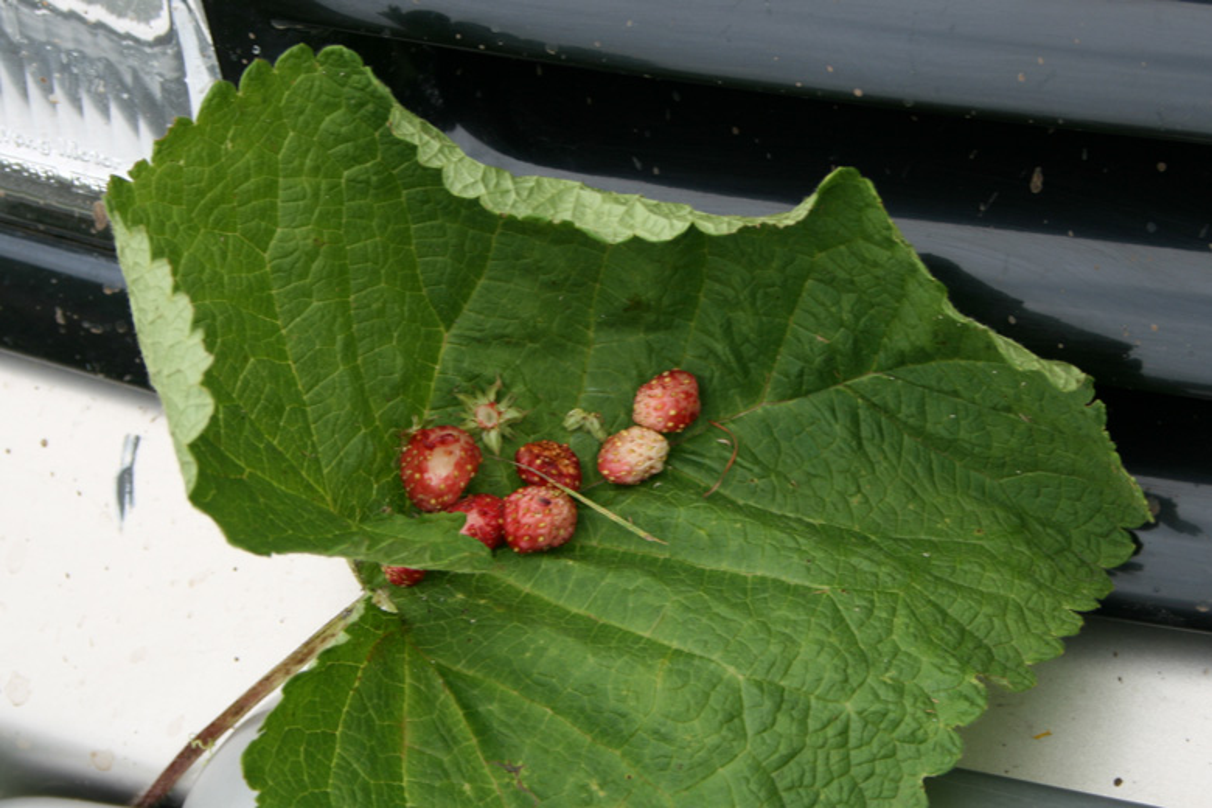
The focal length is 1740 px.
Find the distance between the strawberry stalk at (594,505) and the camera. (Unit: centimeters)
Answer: Its depth is about 29.6 cm.
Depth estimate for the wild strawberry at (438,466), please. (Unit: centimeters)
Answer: Its depth is about 29.2 cm.
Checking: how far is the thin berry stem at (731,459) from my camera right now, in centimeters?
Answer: Depth: 30.2 cm.
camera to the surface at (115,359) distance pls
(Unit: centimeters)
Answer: The depth is 36.6 cm.
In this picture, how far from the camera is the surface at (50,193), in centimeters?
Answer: It's about 36.9 cm away.
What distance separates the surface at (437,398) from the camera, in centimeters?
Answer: That's 29.9 cm.
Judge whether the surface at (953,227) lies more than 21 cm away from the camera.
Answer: Yep
